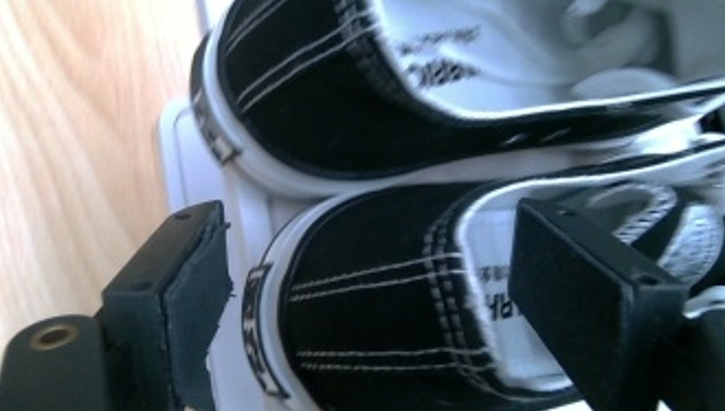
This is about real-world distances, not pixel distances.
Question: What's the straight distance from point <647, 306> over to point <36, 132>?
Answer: 31.0 cm

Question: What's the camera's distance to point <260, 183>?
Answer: Depth: 13.9 cm.

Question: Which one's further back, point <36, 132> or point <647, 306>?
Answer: Point <36, 132> is further away.

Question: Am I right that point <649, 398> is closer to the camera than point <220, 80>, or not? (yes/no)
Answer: Yes.

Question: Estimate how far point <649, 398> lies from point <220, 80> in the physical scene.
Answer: Estimated: 10.6 cm.

